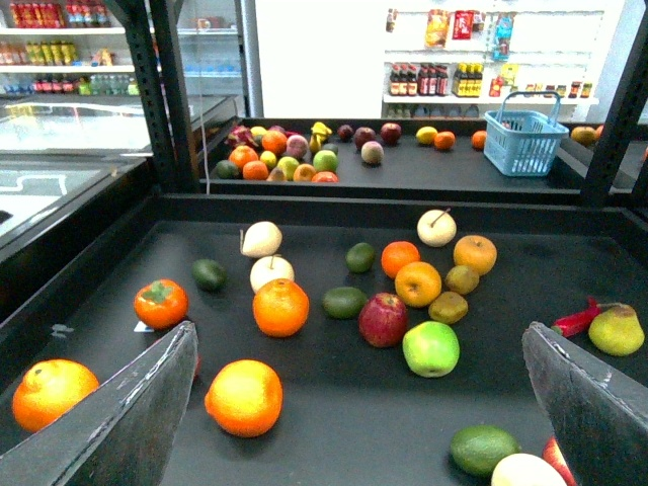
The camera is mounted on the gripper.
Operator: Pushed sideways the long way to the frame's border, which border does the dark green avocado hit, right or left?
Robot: Right
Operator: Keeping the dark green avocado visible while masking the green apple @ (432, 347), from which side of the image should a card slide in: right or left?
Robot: Right
